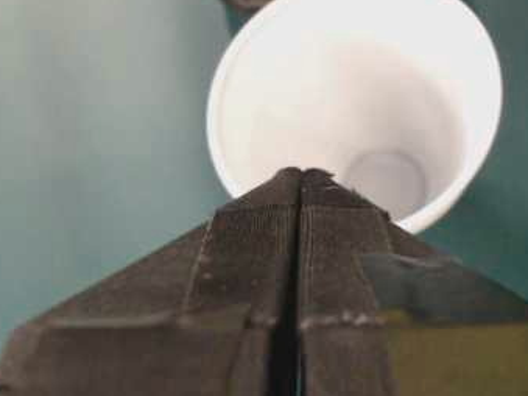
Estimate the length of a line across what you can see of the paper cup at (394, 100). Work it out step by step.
Physical size ≈ 7.8 cm
Opposite edges: (218, 65), (498, 121)
Size in pixels = sqrt((498 - 218)^2 + (121 - 65)^2) = 286 px
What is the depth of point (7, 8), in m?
0.376
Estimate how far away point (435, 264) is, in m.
0.085
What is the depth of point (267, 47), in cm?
28.3
